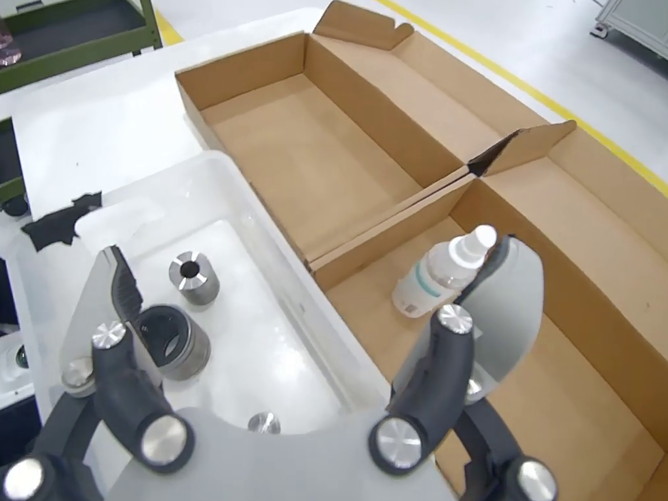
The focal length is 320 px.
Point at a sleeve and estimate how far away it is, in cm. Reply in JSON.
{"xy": [194, 282], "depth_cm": 28.0}
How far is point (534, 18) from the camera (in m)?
2.04
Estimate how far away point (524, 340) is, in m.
0.08
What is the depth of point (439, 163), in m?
0.35
